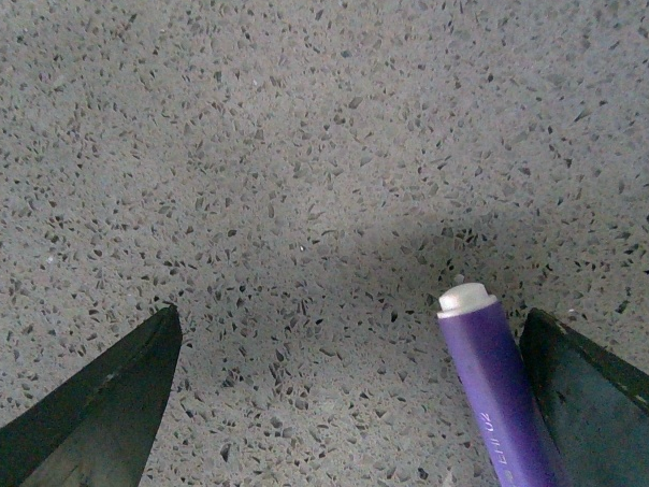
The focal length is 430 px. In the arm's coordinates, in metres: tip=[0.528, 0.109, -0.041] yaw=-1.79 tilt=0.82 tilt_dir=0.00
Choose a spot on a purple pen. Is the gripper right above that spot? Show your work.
Purple pen: at (527, 460)
Going straight down, the gripper lands at: (352, 329)
Offset right in the image: about 0.040 m
Offset up in the image: about -0.029 m
Image right, in the arm's axes = (cos(yaw), sin(yaw)) = (cos(-1.79), sin(-1.79)) = (-0.217, -0.976)
Image up, in the arm's axes = (-sin(yaw), cos(yaw)) = (0.976, -0.217)
Move = offset right * image right + offset up * image up = 0.040 * (-0.217, -0.976) + (-0.029) * (0.976, -0.217) = (-0.037, -0.033) m
New position = tip + move = (0.528, 0.109) + (-0.037, -0.033) = (0.491, 0.076) m
Length of the move = sqrt((-0.037)^2 + (-0.033)^2) = 0.050 m
Lined up (within 0.02 m)? 0.050 >= 0.02, so no
